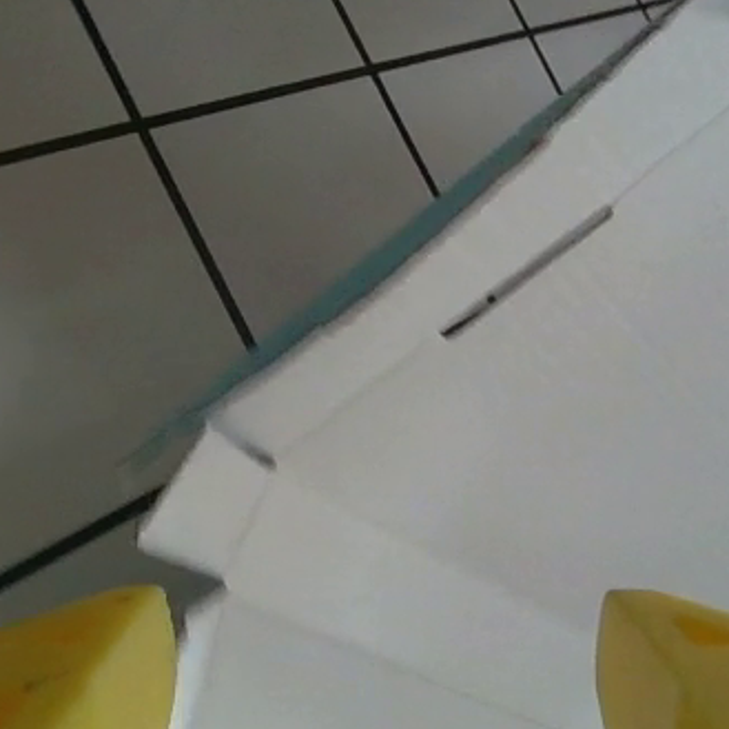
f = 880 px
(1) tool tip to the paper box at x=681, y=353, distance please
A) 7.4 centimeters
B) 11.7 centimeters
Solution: B
